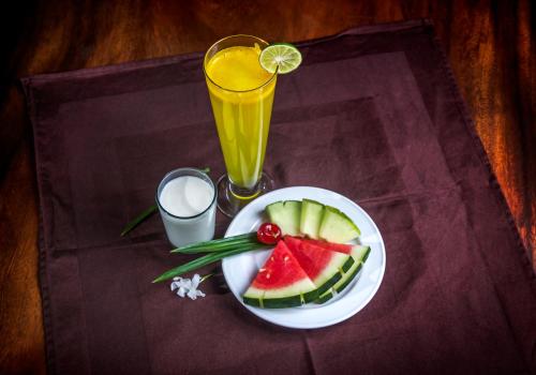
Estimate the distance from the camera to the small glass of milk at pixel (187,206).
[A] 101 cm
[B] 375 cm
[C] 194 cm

A

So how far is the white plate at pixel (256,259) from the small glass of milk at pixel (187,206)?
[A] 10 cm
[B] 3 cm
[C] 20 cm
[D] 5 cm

A

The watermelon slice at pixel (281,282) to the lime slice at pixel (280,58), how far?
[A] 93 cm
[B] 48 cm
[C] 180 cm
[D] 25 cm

D

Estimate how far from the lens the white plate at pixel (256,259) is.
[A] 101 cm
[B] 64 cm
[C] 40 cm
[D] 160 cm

A

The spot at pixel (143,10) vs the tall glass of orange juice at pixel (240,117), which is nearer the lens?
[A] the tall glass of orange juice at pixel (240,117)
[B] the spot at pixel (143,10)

A

